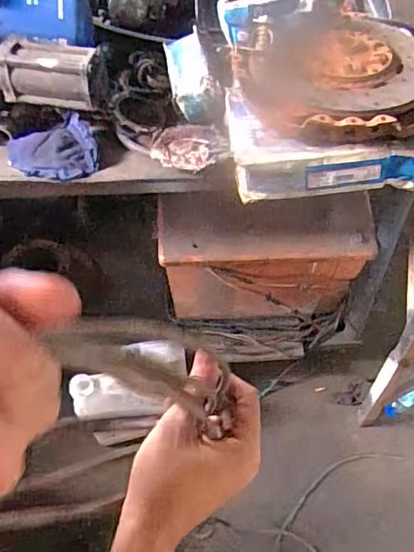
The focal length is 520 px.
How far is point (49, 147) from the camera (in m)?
0.875
